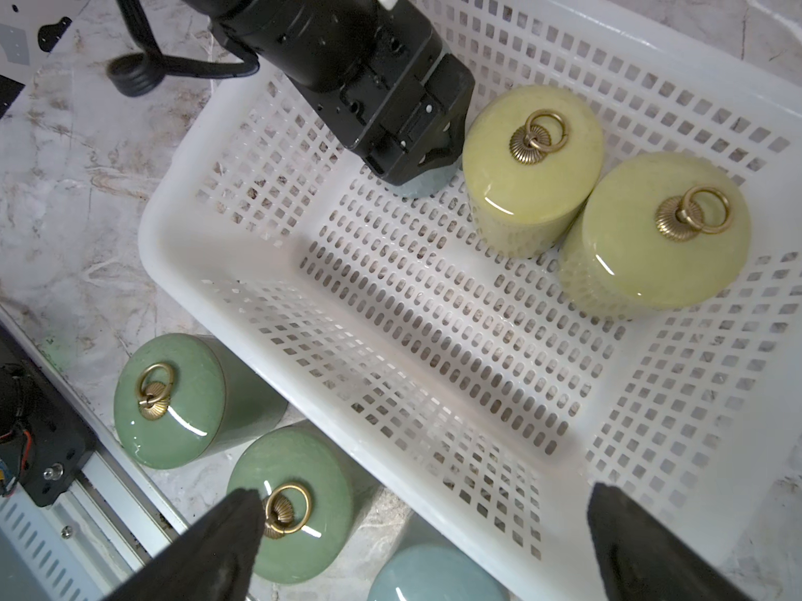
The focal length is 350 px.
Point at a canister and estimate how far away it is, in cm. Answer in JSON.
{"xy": [533, 150], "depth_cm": 19.1}
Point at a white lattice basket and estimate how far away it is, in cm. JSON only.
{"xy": [495, 400], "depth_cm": 27.0}
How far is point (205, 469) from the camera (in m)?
0.301
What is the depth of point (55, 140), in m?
0.383
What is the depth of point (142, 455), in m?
0.216
